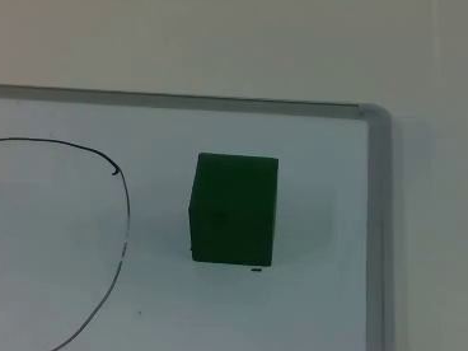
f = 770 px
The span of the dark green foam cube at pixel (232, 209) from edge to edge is 5.0 centimeters.
